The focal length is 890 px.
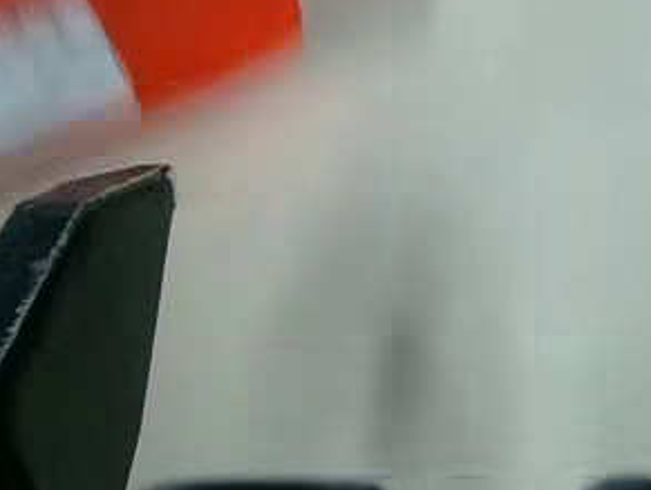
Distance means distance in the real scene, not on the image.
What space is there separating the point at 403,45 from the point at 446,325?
67 mm

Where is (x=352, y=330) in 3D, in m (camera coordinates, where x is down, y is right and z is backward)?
(0.014, 0.005, -0.155)

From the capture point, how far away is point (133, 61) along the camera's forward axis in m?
0.177

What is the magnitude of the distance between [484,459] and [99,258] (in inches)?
3.27

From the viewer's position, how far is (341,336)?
0.507 ft

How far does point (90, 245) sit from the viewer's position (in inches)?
2.96

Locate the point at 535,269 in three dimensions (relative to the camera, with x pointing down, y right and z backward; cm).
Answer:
(0.4, 3.8, -15.7)

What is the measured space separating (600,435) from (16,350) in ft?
0.329

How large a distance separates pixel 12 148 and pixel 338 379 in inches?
3.23

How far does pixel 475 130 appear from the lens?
176 mm

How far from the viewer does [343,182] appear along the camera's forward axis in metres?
0.172

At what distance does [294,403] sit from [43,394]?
85 mm

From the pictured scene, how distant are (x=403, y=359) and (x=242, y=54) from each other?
0.253 ft

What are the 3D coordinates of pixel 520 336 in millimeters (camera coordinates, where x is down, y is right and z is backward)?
(15, 33, -151)

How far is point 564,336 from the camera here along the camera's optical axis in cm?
14.9

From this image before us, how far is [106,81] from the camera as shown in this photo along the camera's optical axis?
177 millimetres

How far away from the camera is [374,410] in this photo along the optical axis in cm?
14.7

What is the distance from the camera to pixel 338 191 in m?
0.171
